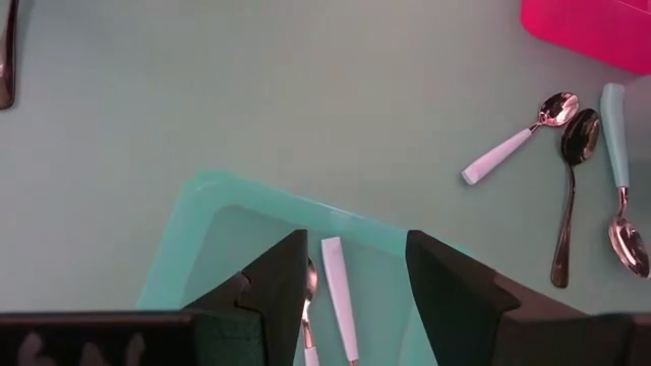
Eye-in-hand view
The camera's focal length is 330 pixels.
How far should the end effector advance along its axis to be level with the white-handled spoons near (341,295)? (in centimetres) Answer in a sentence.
The forward offset of the white-handled spoons near (341,295) from the gripper's fingertips along the tool axis is 10.6cm.

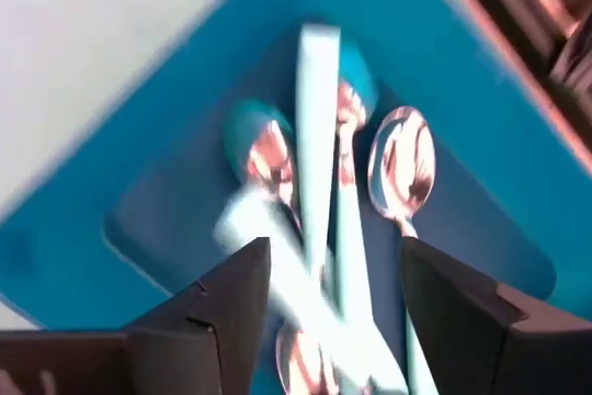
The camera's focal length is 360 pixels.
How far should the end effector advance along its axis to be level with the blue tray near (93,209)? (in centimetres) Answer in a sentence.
The forward offset of the blue tray near (93,209) from the gripper's fingertips along the tool axis is 6.7cm.

